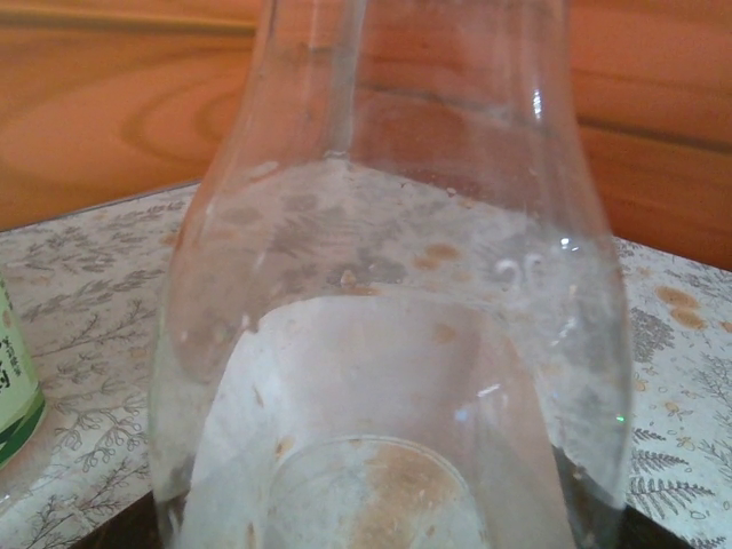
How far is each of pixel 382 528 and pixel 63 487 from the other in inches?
6.13

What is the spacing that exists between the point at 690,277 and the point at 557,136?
0.233m

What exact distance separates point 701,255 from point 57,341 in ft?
2.281

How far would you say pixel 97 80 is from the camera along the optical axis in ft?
1.621

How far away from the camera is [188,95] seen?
59.1 centimetres

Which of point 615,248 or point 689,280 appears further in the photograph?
point 615,248

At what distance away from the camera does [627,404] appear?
0.307 meters

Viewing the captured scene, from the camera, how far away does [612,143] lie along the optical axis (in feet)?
1.894

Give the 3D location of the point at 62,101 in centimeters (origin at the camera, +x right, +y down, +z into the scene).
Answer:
(-32.6, -18.5, 47.3)

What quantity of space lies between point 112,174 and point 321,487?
19.26 inches

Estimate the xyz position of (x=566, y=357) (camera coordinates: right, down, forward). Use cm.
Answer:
(15.2, 6.4, 33.9)

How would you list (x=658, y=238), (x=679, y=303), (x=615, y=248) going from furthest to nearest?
1. (x=658, y=238)
2. (x=615, y=248)
3. (x=679, y=303)

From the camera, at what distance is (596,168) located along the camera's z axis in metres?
0.598

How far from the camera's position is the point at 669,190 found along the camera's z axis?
1.837 feet

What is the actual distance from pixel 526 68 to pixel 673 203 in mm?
254

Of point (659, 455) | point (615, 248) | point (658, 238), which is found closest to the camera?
point (659, 455)

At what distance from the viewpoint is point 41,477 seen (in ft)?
0.714

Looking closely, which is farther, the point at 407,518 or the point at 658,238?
the point at 658,238

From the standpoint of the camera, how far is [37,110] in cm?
45.8

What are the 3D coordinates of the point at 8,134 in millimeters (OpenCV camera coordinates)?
(-360, -140, 444)

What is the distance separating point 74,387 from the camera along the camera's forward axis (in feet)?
0.883

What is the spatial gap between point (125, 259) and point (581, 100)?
57.3 cm

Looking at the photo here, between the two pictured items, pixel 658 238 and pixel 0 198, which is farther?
pixel 658 238
